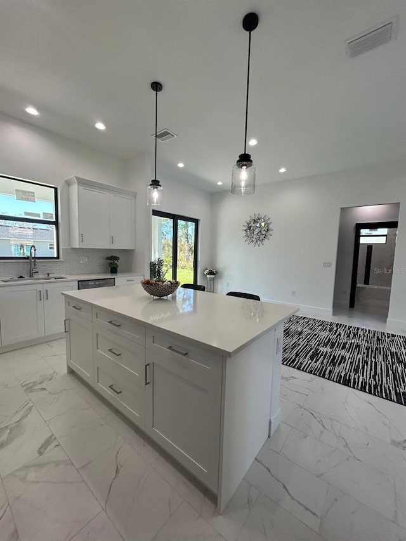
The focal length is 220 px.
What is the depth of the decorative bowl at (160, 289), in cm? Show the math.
Opposite edges: (141, 286), (179, 286)
Real size ≈ 34.5 cm
Apparent size = 179 - 141 = 38 px
Depth = focal length · real size / apparent size = 220 · 34.5 / 38 = 199.7 cm
